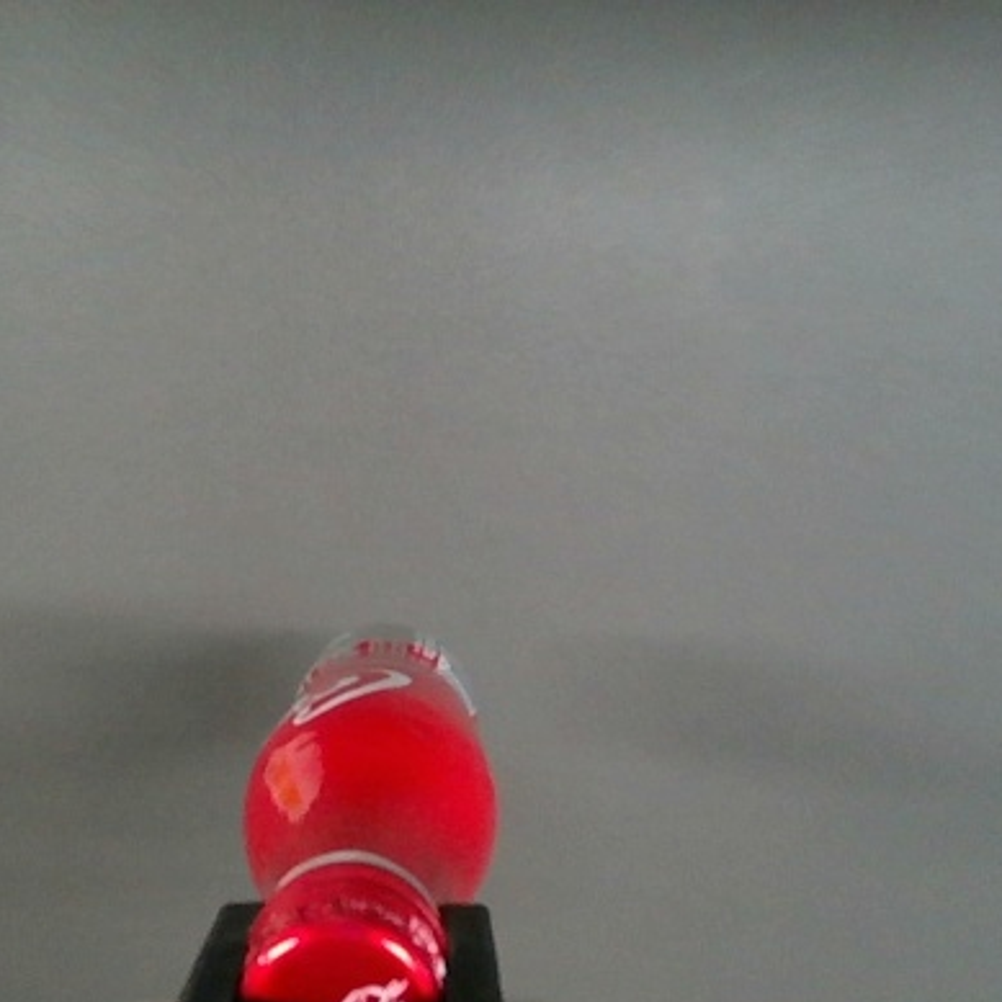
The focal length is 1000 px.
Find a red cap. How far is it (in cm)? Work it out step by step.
Position in the image: (343, 972)
Endpoints: (243, 981), (441, 981)
Apparent size = 441 - 243 = 198 px
True size ≈ 2.5 cm
Depth = focal length × true size / apparent size = 1000 × 2.5 / 198 = 12.6 cm
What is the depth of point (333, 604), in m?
0.454
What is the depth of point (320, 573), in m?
0.450
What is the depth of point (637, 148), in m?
0.409
